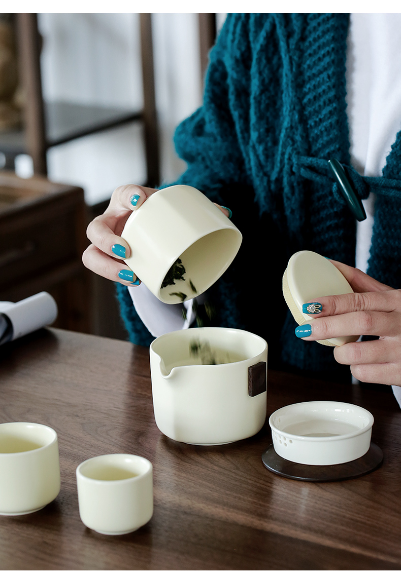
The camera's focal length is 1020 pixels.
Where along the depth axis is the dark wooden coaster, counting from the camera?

Depth: 771 millimeters.

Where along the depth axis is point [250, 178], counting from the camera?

Depth: 1105 millimeters.

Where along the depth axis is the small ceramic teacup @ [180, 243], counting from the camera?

Depth: 800 millimeters.

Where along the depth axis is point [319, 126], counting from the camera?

Depth: 1012 millimeters.

